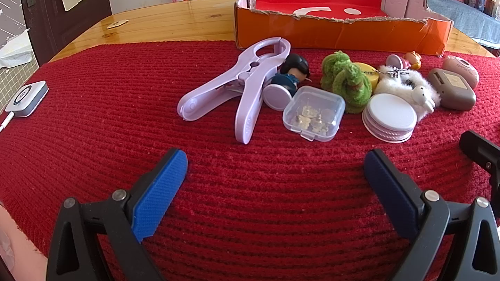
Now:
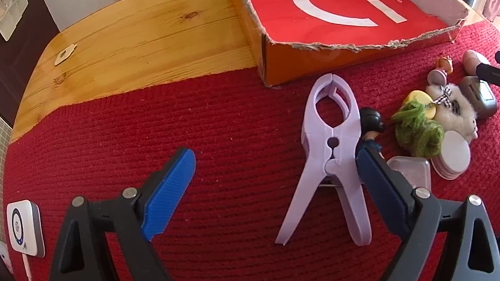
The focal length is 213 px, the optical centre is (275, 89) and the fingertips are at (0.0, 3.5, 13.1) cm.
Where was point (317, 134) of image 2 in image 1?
[246, 58]
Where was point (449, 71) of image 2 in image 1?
[415, 64]
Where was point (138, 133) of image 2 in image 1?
[144, 58]
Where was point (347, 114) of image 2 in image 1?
[276, 54]
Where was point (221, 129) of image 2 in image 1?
[194, 62]
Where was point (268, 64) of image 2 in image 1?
[238, 29]
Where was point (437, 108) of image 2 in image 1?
[380, 76]
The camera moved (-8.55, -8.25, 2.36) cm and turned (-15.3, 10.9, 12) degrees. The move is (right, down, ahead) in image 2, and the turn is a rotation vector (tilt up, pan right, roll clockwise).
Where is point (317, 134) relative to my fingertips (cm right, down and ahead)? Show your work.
In image 1: (246, 58)
Lens distortion: small
Corrected for the turn = (246, 58) rotated by (15.3, -10.9, -12) degrees = (186, 6)
Disparity in x = 186 − 317 = -131 px
Pixels from centre = 186 − 275 = -89 px
Depth = (focal length × move right − pixels from centre × move ahead) ÷ disparity = (213 × (-8.55) − (-89) × 2.36) ÷ (-131) = (-1821.15 − (-210.04)) ÷ (-131) = -1611.11 ÷ (-131) = 12.3 cm
Right of the camera = (x − centre x) × depth ÷ focal length = (317 − 275) × 12.3 ÷ 213 = 2.4 cm
Down from the camera = (y − centre y) × depth ÷ focal length = (134 − 89) × 12.3 ÷ 213 = 2.6 cm
From the fingertips = (right, down, depth) − fingertips = (2.4, 2.6, 12.3) − (0.0, 3.5, 13.1) = (2.4, -0.9, -0.8) cm
Would closing now pinch that exact spot? maybe
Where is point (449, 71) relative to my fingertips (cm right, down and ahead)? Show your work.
In image 1: (415, 64)
Lens distortion: too large to triangulate
Depth by eye ≈ 16.5 cm
Right of the camera ≈ 17.9 cm
Down from the camera ≈ -2.0 cm
From the fingertips = (right, down, depth) − fingertips = (17.9, -2.0, 16.5) − (0.0, 3.5, 13.1) = (17.9, -5.5, 3.4) cm
Would closing now pinch that exact spot? no
